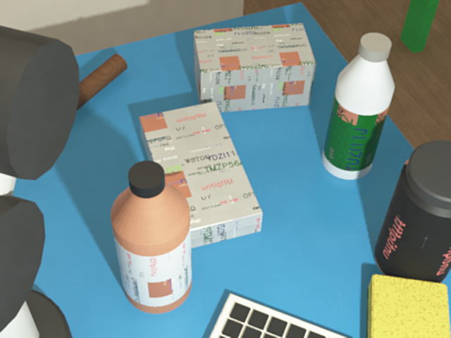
**Which is nearer to us in this shot, point x=383, y=267 or the box at x=254, y=67?**
Point x=383, y=267 sits closer.

**Which is nearer to us in this shot, point x=338, y=63 or point x=149, y=240?**
Point x=149, y=240 sits closer.

**Which is nearer to us in this shot, point x=96, y=272 or the bottle at x=153, y=240?**
The bottle at x=153, y=240 sits closer.

**Which is nearer to us in this shot, point x=149, y=283 or point x=354, y=145?**
Point x=149, y=283 sits closer.

**How far do you reckon the box at x=254, y=67 is from point x=96, y=272?**
Somewhere around 0.297 meters.

**Any idea how far point x=383, y=267 is from the bottle at x=153, y=240?**
Estimated: 0.253 meters.

